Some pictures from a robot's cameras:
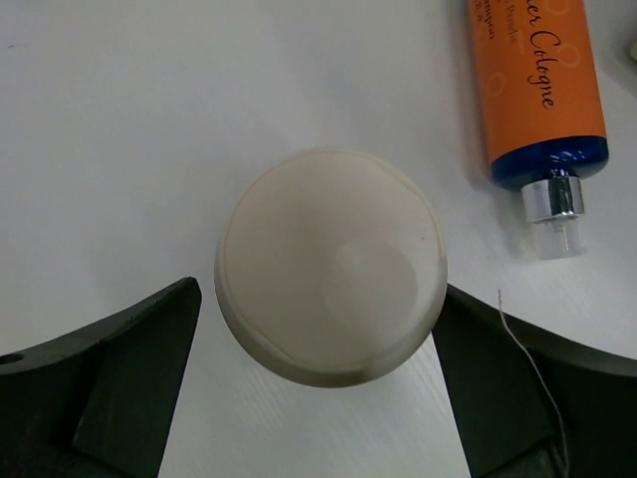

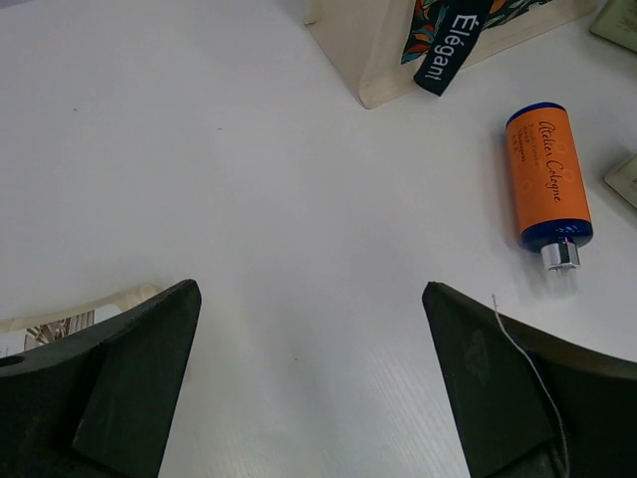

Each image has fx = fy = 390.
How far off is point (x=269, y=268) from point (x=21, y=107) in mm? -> 333 millimetres.
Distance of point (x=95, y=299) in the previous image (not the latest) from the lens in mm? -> 233 millimetres.
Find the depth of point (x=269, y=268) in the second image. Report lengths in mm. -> 359 millimetres.
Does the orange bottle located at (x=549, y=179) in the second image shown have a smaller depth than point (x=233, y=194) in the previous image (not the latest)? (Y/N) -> N.
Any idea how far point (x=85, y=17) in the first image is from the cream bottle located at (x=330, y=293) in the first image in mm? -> 291 millimetres.
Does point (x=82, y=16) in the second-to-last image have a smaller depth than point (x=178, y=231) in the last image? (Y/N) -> Y.
